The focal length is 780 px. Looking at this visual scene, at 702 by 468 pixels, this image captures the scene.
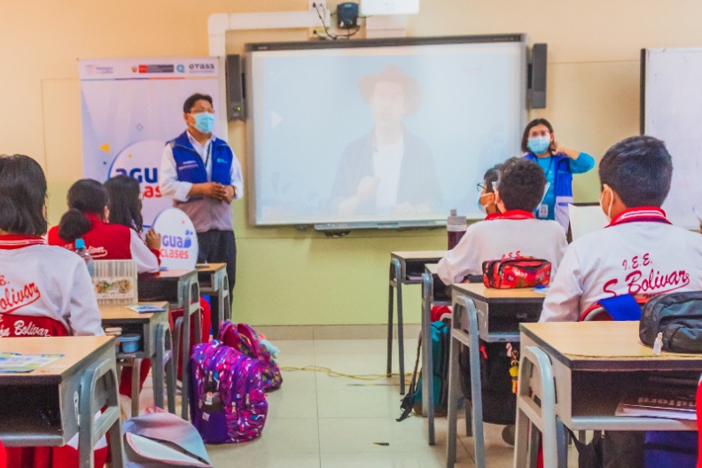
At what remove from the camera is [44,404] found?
149 centimetres

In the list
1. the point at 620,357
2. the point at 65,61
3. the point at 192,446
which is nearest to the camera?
the point at 620,357

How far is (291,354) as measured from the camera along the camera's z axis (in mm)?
5267

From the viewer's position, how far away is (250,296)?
5.72 metres

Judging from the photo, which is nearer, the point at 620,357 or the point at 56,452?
the point at 620,357

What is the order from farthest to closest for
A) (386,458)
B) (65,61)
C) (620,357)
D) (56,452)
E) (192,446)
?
(65,61) → (386,458) → (192,446) → (56,452) → (620,357)

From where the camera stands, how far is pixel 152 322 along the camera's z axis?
252 cm

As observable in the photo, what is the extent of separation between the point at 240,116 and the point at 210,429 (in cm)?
295

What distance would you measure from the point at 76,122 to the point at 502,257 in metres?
3.82

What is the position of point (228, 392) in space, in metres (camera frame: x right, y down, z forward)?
(-0.52, 0.67, 3.21)

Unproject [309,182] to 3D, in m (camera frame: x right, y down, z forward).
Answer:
(-0.31, -0.38, 5.70)

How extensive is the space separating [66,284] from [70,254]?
9cm

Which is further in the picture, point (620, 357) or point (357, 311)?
point (357, 311)

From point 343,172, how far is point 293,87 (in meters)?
0.70

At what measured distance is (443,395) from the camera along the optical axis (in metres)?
3.48

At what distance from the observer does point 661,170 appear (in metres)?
2.20

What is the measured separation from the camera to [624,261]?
213 cm

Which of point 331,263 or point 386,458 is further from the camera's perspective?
point 331,263

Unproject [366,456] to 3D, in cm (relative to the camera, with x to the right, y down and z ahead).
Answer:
(6, 88, 305)

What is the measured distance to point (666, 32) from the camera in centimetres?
587

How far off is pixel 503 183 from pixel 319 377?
192 cm

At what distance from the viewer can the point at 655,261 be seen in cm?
213

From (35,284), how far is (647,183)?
1690 millimetres
